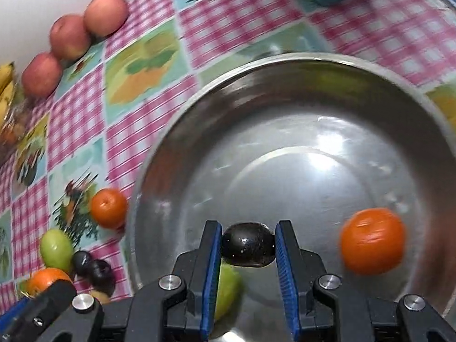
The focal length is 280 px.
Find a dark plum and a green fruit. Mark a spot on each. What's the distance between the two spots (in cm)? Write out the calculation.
Dark plum: at (249, 246), depth ≈ 11.5 cm
Green fruit: at (227, 290), depth ≈ 16.2 cm
Difference across the image ≈ 4.7 cm
Depth difference = 16.2 − 11.5 = 4.7 cm
Straight-line distance = √(difference across the image² + depth difference²) = √(4.7² + 4.7²) = 6.6 cm
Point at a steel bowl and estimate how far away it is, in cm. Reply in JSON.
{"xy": [173, 153], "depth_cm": 21.5}
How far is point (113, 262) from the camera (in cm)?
22.8
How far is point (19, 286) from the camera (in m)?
0.27
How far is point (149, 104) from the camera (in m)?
0.28
